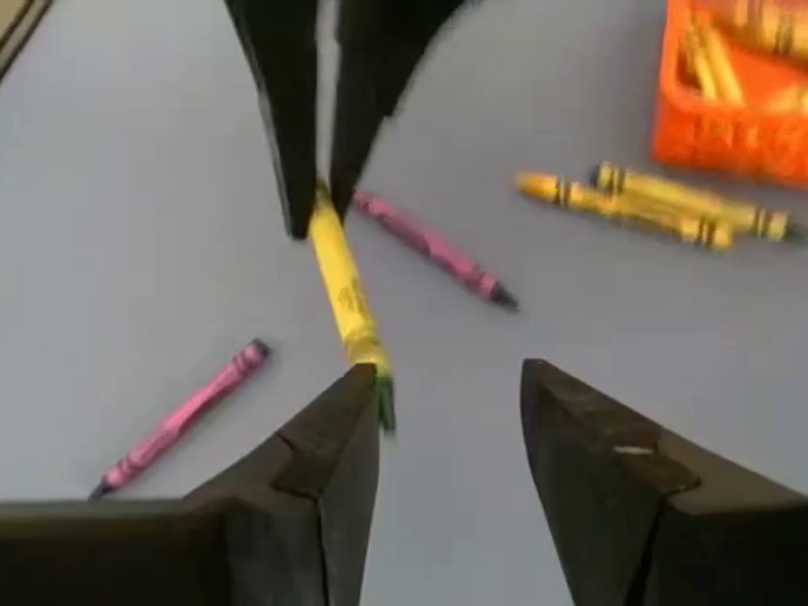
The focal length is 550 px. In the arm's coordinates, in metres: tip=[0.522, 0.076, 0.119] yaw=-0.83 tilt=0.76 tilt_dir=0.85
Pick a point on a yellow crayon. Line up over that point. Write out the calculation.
Yellow crayon: pixel (770, 224)
Spot straight below the gripper: (453, 461)
Gap right in the picture ≈ 0.133 m
Gap up in the picture ≈ 0.092 m
Picture right, in the arm's axes = (cos(yaw), sin(yaw)) = (cos(-0.83), sin(-0.83)) = (0.675, -0.738)
Picture up, in the arm's axes = (-sin(yaw), cos(yaw)) = (0.738, 0.675)
Move = gap right · picture right + gap up · picture up = 0.133 · (0.675, -0.738) + 0.092 · (0.738, 0.675) = (0.158, -0.036) m
Goal = tip + move = (0.522, 0.076) + (0.158, -0.036) = (0.680, 0.040) m
Distance to move = √(0.158² + (-0.036)²) = 0.162 m
Lined up before the move (within 0.02 m)? 0.162 ≥ 0.02, so no
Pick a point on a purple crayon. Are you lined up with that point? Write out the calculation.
Purple crayon: pixel (246, 362)
Spot straight below the gripper: (453, 461)
Gap right in the picture ≈ -0.085 m
Gap up in the picture ≈ 0.039 m
Picture right, in the arm's axes = (cos(yaw), sin(yaw)) = (cos(-0.83), sin(-0.83)) = (0.675, -0.738)
Picture up, in the arm's axes = (-sin(yaw), cos(yaw)) = (0.738, 0.675)
Move = gap right · picture right + gap up · picture up = -0.085 · (0.675, -0.738) + 0.039 · (0.738, 0.675) = (-0.029, 0.089) m
Goal = tip + move = (0.522, 0.076) + (-0.029, 0.089) = (0.493, 0.165) m
Distance to move = √((-0.029)² + 0.089²) = 0.094 m
Lined up (within 0.02 m)? 0.094 ≥ 0.02, so no
